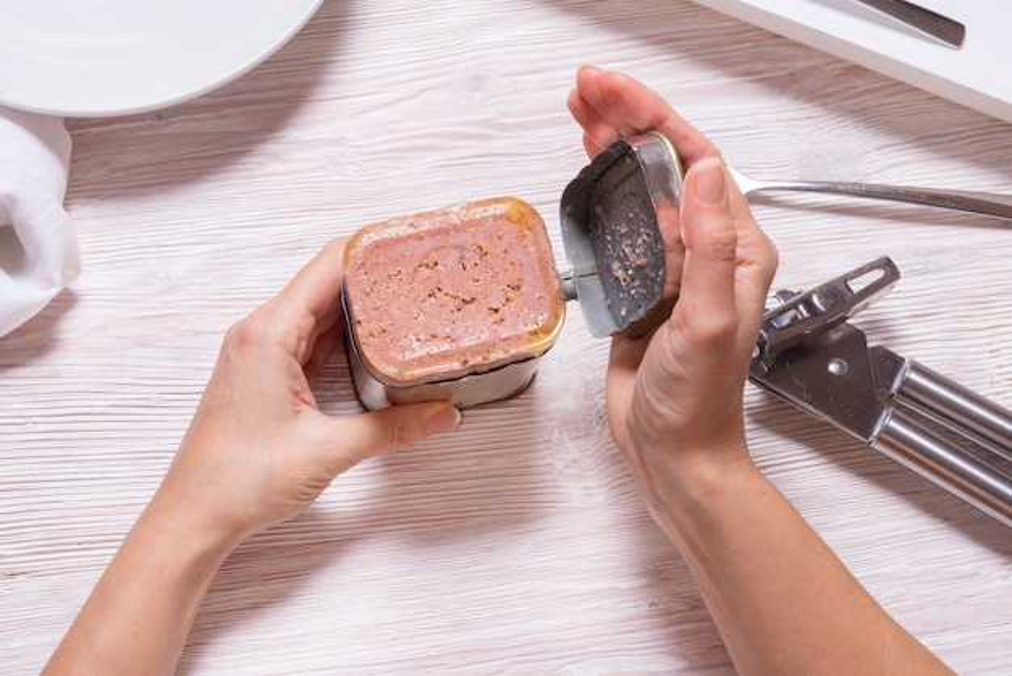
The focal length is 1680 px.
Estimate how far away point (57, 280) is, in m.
0.858
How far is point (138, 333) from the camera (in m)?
0.884
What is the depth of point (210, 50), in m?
0.866
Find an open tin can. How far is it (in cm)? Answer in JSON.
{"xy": [506, 282], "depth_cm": 72.7}
